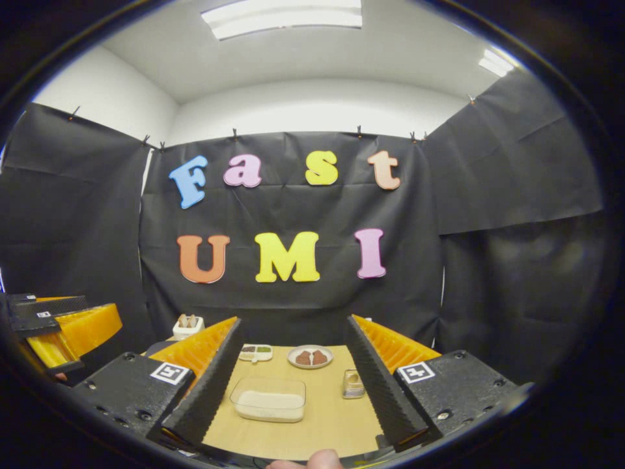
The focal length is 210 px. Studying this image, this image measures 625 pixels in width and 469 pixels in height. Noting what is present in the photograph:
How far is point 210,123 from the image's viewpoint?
1484mm

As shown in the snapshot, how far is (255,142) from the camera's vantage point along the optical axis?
1230mm

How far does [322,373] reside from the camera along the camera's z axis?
0.66m

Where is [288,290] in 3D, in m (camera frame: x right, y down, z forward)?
(-0.128, 0.354, 1.113)

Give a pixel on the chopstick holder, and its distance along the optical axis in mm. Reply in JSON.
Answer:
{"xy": [187, 325], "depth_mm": 746}

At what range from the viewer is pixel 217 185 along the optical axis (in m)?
1.15

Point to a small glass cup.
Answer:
[353,384]

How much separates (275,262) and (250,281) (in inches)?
7.14

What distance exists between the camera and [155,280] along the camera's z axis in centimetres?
95.6

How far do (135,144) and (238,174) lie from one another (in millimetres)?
781

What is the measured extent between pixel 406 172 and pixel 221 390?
1.52 meters

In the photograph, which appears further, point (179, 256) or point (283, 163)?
point (283, 163)

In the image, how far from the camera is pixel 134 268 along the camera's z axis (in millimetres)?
842

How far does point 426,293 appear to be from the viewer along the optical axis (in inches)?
43.26

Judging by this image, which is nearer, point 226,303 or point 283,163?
point 226,303

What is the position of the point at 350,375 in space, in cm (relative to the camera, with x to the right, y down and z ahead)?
(14.0, 52.4, 53.3)

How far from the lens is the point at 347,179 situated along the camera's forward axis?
127.6 centimetres

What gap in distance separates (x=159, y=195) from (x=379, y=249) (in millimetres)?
1404

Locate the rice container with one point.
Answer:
(268, 398)
